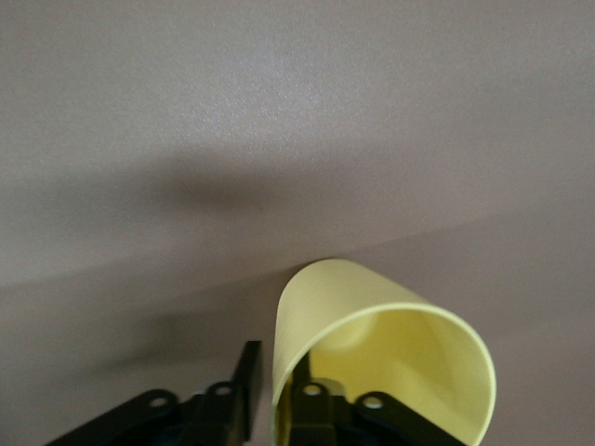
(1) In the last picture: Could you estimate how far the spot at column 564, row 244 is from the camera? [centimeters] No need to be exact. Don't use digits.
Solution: Twenty-one centimetres.
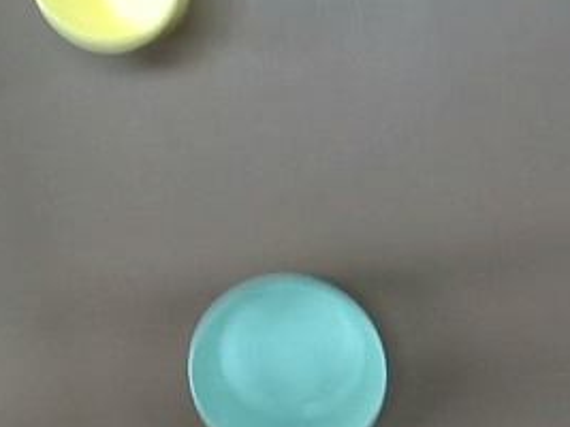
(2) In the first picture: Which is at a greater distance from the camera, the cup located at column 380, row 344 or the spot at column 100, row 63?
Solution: The cup located at column 380, row 344.
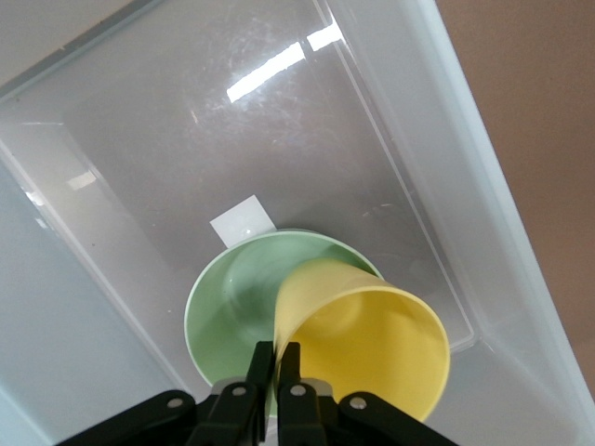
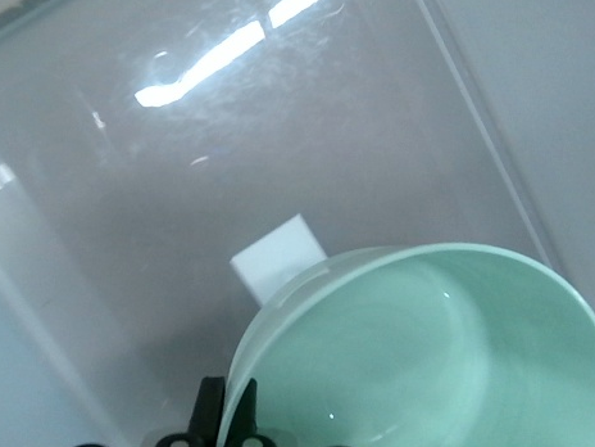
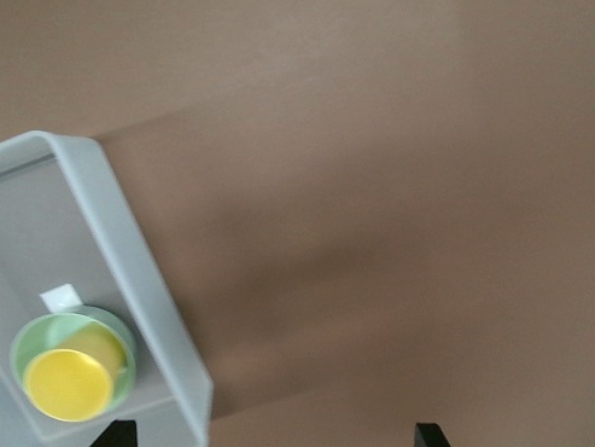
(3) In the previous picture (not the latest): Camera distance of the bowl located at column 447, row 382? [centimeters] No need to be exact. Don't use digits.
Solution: Nineteen centimetres.
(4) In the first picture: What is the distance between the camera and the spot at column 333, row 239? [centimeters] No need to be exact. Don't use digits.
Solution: Nineteen centimetres.
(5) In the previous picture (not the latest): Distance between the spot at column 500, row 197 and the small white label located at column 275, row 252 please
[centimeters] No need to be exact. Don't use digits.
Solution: Ten centimetres.
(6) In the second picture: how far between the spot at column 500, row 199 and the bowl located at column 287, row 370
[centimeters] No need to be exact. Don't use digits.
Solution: Eighteen centimetres.
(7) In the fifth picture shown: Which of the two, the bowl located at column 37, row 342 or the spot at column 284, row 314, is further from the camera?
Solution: The spot at column 284, row 314.
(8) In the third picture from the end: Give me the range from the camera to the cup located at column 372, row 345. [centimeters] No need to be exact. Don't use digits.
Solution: Twenty-one centimetres.
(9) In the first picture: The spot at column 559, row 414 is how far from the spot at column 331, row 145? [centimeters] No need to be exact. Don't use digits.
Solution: Twenty-four centimetres.
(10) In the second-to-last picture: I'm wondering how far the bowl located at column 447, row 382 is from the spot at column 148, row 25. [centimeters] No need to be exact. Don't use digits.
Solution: Eighteen centimetres.
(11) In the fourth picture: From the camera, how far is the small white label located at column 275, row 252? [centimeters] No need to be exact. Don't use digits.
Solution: Twenty-one centimetres.
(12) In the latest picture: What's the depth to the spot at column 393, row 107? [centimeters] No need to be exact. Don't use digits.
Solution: Forty-six centimetres.
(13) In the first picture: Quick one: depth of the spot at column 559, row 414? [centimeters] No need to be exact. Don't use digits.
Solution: Twenty-four centimetres.
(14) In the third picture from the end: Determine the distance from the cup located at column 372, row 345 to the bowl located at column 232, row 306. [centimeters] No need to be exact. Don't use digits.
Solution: Ten centimetres.
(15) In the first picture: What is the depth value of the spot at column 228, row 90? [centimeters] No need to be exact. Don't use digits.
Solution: Seventeen centimetres.
